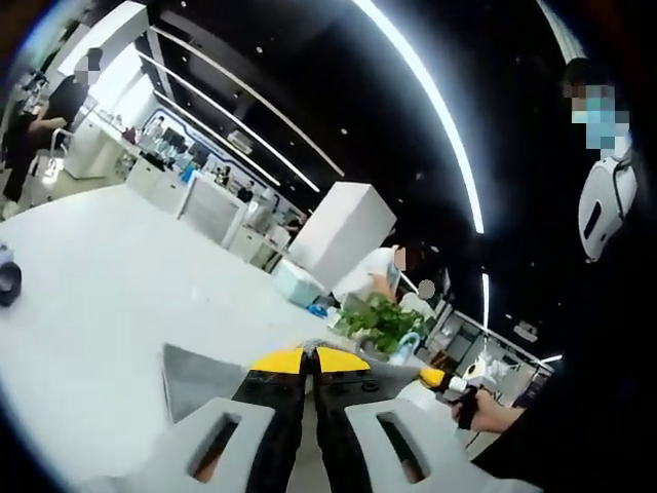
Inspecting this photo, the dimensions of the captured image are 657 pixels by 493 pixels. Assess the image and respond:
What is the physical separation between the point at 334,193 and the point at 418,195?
171.8 cm

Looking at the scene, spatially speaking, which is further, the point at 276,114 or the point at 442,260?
the point at 442,260

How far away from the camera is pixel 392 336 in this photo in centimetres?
80.1

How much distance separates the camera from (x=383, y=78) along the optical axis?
1.684 m

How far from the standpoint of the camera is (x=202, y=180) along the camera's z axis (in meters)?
1.079

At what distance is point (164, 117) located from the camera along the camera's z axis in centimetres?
422.3

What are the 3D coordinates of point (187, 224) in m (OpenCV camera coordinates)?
(-0.809, -0.154, 1.174)

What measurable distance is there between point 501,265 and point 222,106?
6.626 meters

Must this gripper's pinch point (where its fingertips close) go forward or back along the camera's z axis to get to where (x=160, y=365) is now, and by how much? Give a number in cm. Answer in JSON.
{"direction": "forward", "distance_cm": 7.8}

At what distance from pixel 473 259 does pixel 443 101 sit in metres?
3.100

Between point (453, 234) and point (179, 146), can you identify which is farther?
point (179, 146)

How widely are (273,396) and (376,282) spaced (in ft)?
5.404

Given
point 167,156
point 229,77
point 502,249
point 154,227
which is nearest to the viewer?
point 154,227

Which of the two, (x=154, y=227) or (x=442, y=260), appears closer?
(x=154, y=227)

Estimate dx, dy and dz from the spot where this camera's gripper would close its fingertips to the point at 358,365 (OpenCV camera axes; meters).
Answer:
(0.021, 0.001, -0.038)

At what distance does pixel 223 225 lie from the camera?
113.3 centimetres

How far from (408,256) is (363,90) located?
6.337 feet

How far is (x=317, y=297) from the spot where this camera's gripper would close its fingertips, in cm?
93.4

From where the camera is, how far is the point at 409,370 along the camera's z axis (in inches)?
12.02

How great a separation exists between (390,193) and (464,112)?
2.286m

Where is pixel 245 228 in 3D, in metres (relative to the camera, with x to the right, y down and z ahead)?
(-0.920, -0.265, 2.679)

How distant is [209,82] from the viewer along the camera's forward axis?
316.7cm

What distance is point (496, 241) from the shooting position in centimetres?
245.1

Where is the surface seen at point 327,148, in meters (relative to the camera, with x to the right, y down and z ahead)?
(0.185, -1.799, 3.596)

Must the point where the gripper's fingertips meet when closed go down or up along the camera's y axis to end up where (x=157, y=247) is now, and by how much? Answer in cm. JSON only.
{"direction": "up", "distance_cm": 5.7}

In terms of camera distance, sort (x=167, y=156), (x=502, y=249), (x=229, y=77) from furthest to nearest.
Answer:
(x=167, y=156) > (x=229, y=77) > (x=502, y=249)

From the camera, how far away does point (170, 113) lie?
4309 millimetres
